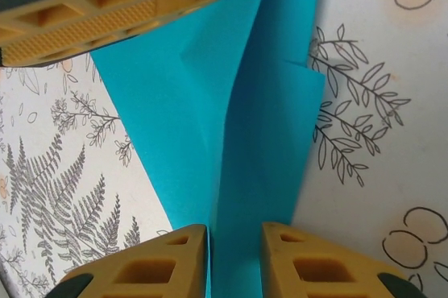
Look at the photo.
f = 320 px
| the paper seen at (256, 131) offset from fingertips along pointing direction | 11 mm |
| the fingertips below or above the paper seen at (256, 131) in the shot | below |
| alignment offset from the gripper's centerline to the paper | 6 mm right; 30 mm up |
